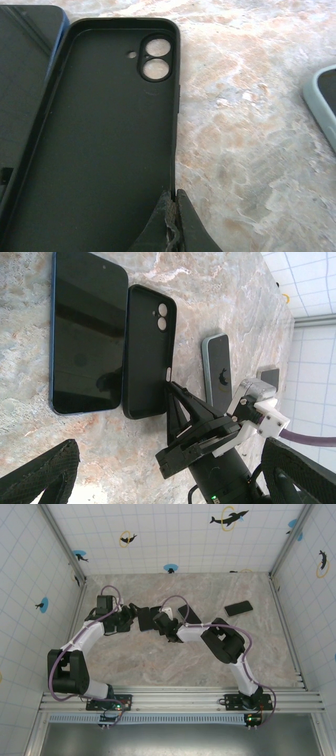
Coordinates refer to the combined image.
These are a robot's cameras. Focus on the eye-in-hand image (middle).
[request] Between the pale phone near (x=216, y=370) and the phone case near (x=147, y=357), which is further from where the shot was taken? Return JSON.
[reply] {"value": "pale phone"}
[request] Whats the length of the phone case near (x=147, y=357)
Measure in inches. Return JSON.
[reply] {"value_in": 6.0}
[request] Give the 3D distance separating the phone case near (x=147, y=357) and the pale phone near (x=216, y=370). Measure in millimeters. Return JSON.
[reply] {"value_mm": 148}
